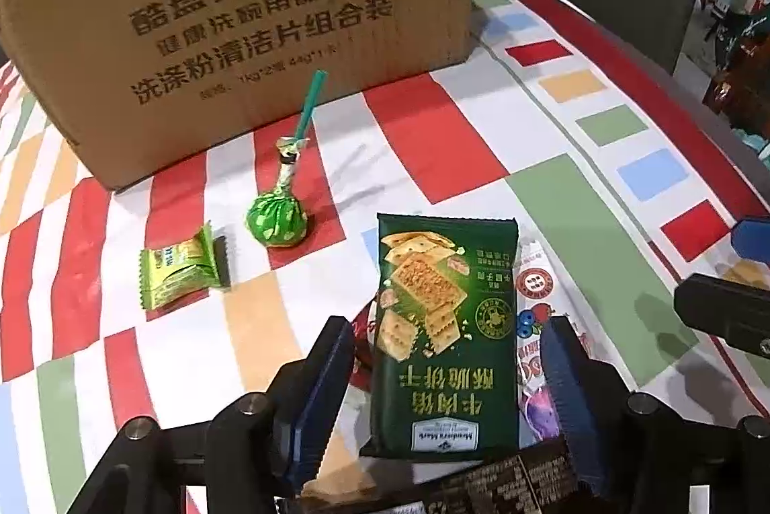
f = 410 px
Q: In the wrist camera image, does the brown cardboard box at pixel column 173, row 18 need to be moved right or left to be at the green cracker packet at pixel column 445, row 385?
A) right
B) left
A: A)
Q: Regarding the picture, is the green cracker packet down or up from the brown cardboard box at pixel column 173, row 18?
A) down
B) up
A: A)
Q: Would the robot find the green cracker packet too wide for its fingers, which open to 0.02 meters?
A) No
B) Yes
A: B)
